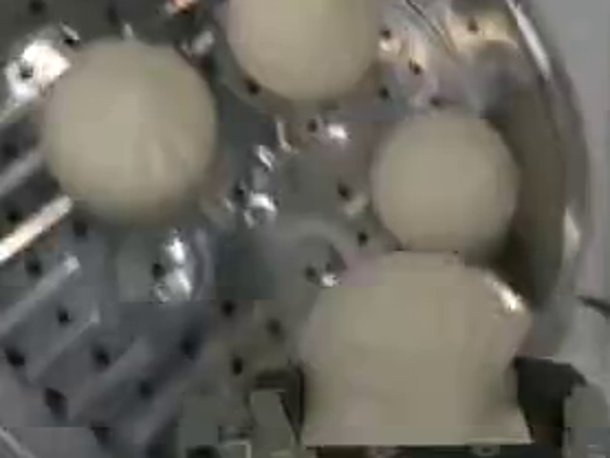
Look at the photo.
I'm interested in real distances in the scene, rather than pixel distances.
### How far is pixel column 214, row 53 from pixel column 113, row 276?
roughly 0.117 m

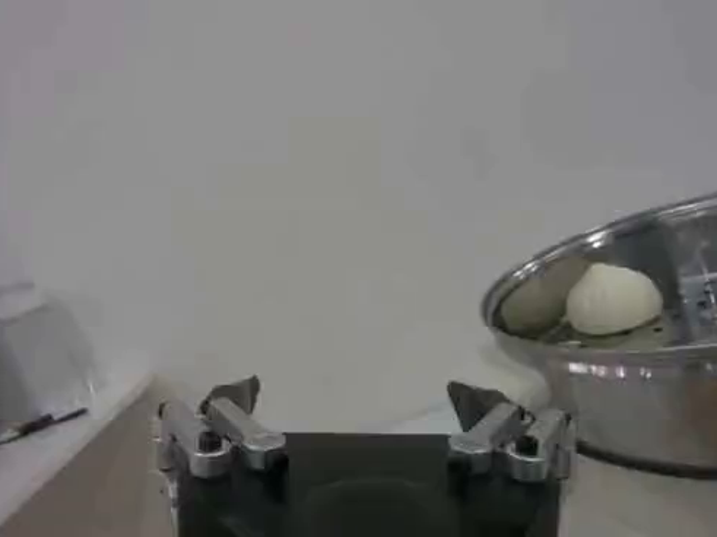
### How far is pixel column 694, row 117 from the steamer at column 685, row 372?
roughly 0.526 m

